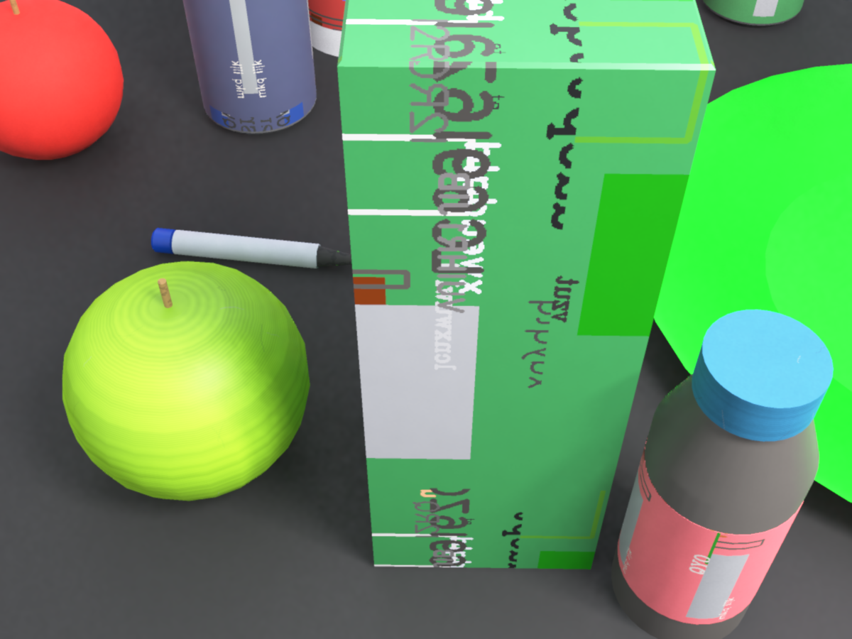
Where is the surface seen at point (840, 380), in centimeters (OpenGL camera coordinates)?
(15.0, -2.2, -37.3)

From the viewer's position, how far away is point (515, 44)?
0.190 meters

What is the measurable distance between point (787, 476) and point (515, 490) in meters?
0.076

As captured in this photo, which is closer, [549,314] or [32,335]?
[549,314]

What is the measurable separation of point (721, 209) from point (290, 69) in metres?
0.194

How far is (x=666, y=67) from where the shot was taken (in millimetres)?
186

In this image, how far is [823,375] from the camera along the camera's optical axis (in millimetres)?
237

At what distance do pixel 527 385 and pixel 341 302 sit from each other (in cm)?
16.0

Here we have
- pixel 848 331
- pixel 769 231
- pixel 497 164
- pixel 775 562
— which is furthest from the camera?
pixel 769 231

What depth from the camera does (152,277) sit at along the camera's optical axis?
1.036 feet

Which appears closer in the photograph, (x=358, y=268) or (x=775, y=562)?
(x=358, y=268)

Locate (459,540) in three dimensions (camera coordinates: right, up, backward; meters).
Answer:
(0.010, -0.068, -0.314)

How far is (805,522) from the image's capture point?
0.338 m

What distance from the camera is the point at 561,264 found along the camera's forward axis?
0.224 m

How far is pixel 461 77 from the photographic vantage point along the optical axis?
188mm

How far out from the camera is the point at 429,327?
9.46 inches

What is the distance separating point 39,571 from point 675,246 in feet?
0.844
